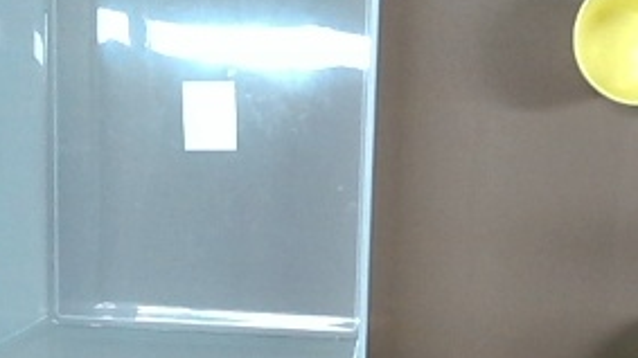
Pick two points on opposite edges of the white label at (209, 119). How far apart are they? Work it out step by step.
Actual size ≈ 4.5 cm
Opposite edges: (209, 82), (209, 149)
Size in the image = 149 - 82 = 67 px
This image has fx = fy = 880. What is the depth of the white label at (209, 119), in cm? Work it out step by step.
Distance from the camera = focal length · actual size / size in the image = 880 · 4.5 / 67 = 59.1 cm
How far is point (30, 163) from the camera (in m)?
0.57
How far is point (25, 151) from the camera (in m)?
0.56
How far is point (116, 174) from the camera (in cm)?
58.7
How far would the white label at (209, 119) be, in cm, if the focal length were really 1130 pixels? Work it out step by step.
Distance from the camera = focal length · actual size / size in the image = 1130 · 4.5 / 67 = 75.9 cm
